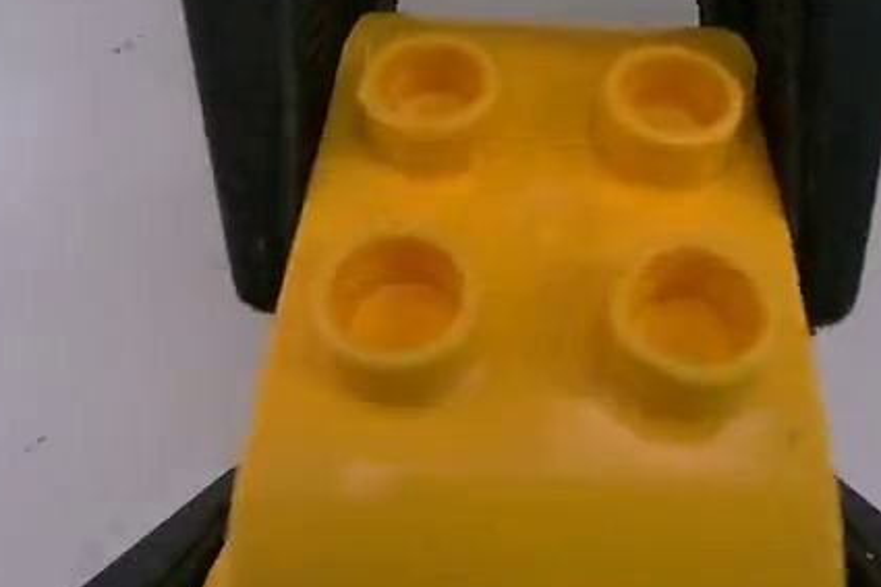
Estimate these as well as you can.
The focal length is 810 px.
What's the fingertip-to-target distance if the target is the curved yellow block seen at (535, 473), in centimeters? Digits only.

4.5

